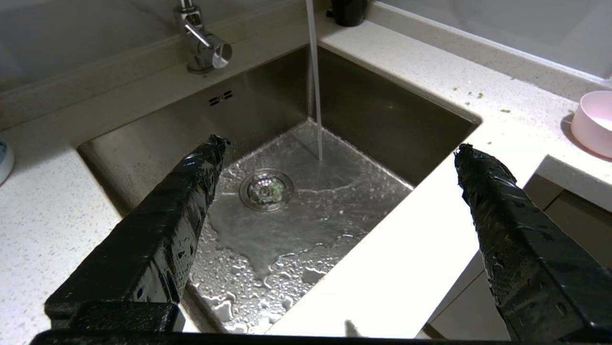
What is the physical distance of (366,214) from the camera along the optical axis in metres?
0.640

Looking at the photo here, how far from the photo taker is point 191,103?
557 millimetres

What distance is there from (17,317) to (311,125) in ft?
2.103

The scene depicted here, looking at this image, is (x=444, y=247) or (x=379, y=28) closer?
(x=444, y=247)

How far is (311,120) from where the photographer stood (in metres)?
0.806

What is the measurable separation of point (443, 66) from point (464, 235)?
391 millimetres

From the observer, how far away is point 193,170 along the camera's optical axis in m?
0.112

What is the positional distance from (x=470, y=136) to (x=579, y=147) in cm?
16.2

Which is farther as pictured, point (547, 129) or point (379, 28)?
point (379, 28)

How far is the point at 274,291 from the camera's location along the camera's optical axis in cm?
54.2

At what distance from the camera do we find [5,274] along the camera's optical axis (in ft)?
1.073

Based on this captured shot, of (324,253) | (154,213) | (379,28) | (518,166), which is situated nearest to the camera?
(154,213)

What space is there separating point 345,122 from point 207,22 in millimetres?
362

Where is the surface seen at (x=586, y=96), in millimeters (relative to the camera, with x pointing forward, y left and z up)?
(486, -436, 128)

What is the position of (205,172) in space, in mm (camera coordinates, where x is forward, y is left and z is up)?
(117, 39, 2)

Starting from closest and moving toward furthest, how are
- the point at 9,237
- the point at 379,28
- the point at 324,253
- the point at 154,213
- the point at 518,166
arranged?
the point at 154,213 < the point at 9,237 < the point at 518,166 < the point at 324,253 < the point at 379,28

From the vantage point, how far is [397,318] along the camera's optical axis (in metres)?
0.310

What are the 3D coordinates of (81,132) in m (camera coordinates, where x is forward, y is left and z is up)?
(0.476, 0.351, 0.069)

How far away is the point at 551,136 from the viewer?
0.486m

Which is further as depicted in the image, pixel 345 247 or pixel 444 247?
pixel 345 247

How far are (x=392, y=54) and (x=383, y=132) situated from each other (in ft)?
0.523

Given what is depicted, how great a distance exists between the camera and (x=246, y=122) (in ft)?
2.211

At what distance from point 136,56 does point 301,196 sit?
409 millimetres
